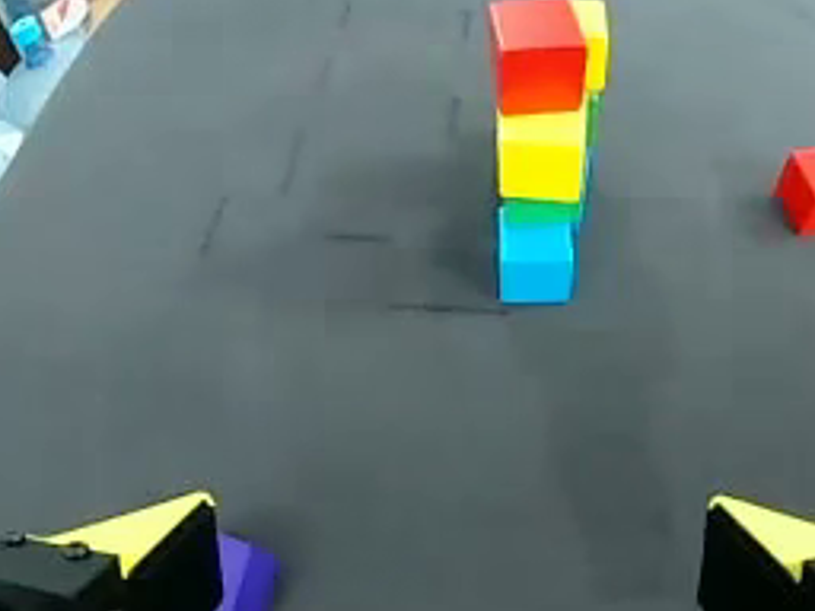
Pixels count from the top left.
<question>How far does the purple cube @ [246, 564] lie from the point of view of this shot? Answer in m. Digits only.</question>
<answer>0.204</answer>
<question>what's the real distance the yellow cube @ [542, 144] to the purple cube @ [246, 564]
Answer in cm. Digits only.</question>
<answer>17.7</answer>
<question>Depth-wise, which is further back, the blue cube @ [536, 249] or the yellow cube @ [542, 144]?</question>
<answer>blue cube</answer>
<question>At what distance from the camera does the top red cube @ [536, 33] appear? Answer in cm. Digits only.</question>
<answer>21.4</answer>
